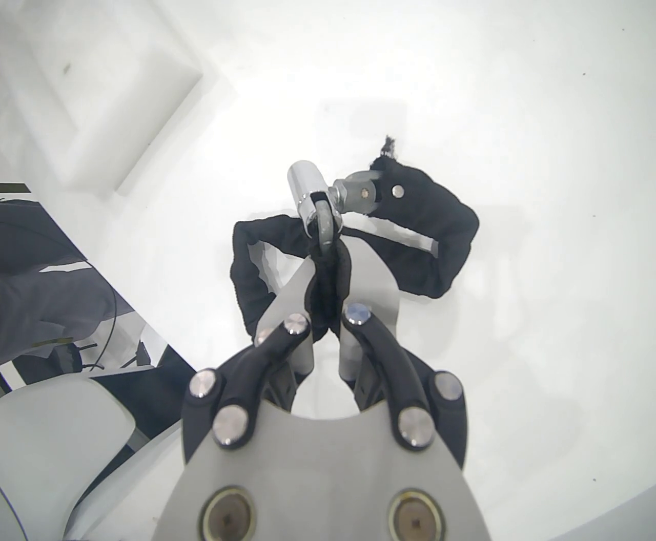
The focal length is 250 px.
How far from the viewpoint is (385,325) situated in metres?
0.093

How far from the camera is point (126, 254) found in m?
0.261

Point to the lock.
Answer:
[303, 186]

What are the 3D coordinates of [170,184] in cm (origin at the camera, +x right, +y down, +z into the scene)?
(-15.1, -7.3, 23.0)

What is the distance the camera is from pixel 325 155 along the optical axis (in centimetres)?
19.1

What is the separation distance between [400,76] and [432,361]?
22.3cm

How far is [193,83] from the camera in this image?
20.1 centimetres

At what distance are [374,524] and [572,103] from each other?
0.778 ft

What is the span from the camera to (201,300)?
248 millimetres

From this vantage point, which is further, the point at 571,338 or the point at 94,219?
the point at 94,219

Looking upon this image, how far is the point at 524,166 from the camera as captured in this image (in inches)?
6.34

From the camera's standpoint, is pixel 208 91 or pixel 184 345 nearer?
pixel 208 91

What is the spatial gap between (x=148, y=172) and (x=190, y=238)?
7.9cm

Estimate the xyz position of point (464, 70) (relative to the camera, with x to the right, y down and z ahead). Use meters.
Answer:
(0.092, -0.127, 0.157)

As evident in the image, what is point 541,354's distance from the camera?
18.6cm

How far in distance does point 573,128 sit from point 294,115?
0.634ft

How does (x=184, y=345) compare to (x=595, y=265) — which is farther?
(x=184, y=345)

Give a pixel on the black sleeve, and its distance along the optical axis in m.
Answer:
(436, 215), 0.150 m

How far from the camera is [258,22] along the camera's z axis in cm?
18.1
